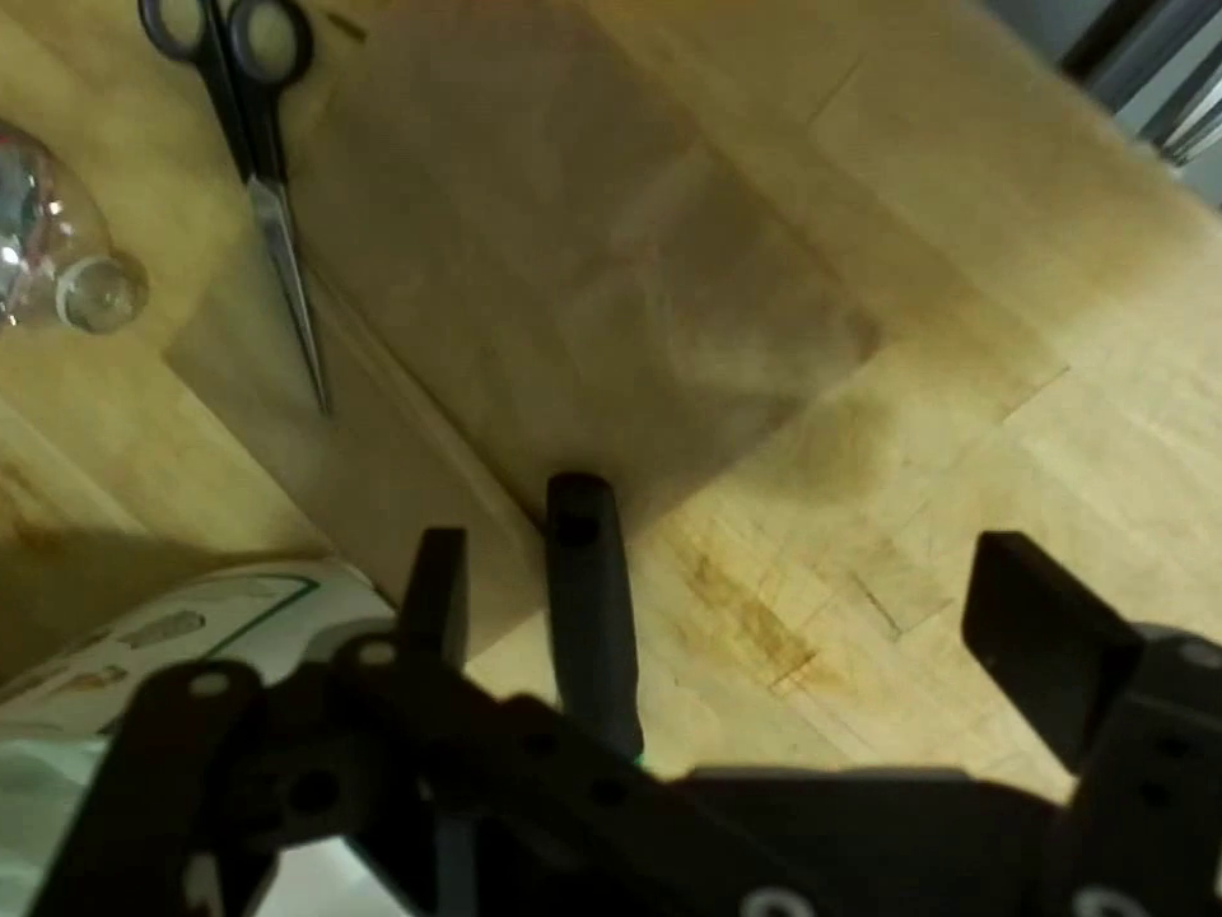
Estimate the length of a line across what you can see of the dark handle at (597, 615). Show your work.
True size ≈ 2.8 cm
Opposite edges: (549, 619), (631, 613)
Size in pixels = √((631 - 549)² + (619 - 613)²) = 82 px
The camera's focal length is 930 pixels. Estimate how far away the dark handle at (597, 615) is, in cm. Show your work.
Distance from the camera = focal length · true size / size in pixels = 930 · 2.8 / 82 = 31.8 cm
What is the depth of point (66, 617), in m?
0.470
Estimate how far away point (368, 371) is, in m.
0.323
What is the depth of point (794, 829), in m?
0.089
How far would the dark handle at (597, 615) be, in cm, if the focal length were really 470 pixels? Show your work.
Distance from the camera = focal length · true size / size in pixels = 470 · 2.8 / 82 = 16.0 cm
